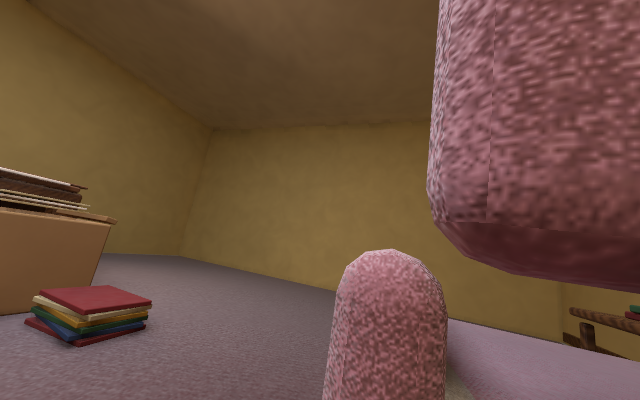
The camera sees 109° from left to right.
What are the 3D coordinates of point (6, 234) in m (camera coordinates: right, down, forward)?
(-1.667, 0.183, 1.232)

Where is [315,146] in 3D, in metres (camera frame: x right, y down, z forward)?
(-0.091, -1.085, 4.702)

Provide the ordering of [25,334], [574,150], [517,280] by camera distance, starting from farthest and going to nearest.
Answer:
[517,280]
[25,334]
[574,150]

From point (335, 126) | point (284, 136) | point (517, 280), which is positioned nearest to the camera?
point (517, 280)

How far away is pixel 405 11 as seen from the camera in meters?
2.362

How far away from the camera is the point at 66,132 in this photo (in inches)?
133.71

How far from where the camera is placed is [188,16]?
281.3cm

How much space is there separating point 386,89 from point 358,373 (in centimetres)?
384.3

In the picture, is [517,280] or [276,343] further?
[517,280]

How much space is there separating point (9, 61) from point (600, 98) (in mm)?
5157

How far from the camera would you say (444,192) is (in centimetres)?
24.0

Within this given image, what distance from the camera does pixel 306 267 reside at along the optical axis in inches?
162.20

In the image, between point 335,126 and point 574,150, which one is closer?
point 574,150

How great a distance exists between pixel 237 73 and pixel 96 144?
254.5 centimetres

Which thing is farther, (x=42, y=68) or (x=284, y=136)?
(x=284, y=136)

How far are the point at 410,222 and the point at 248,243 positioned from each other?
3079 millimetres

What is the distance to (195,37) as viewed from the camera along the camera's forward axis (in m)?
3.104

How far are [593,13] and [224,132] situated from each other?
6.267m

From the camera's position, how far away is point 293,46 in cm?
299.3

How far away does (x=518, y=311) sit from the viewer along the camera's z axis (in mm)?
3008

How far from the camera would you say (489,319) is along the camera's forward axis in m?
3.086

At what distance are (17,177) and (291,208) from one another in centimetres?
329.5

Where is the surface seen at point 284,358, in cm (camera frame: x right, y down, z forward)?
(-19.8, 88.3, 129.1)
